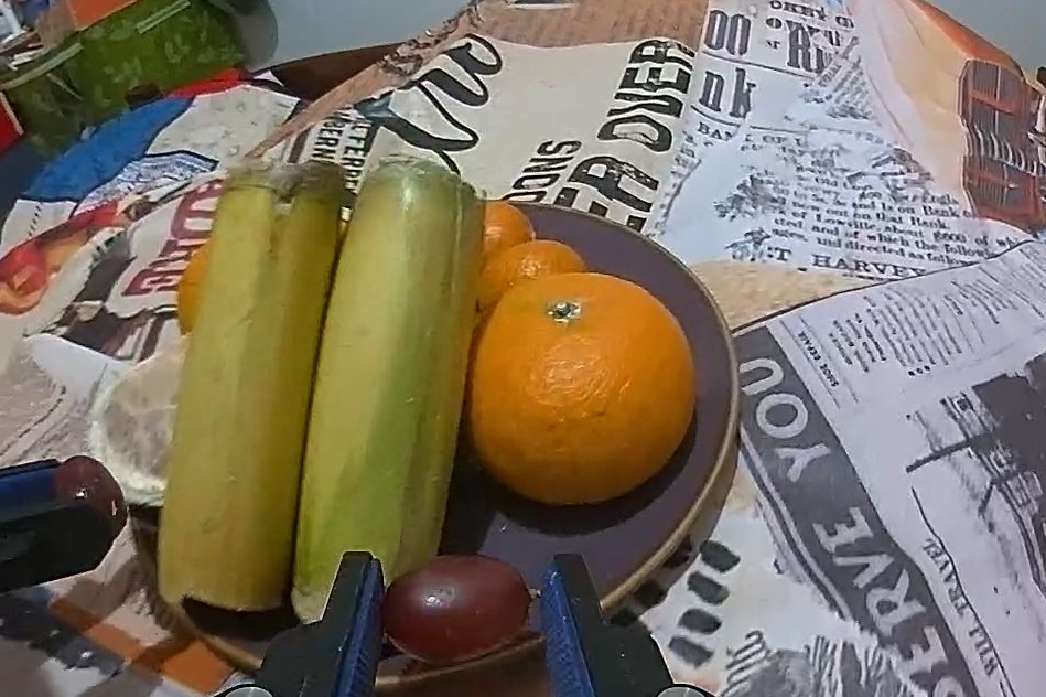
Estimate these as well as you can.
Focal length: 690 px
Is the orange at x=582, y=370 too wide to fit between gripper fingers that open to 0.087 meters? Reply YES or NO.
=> NO
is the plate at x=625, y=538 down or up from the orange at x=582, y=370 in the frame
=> down
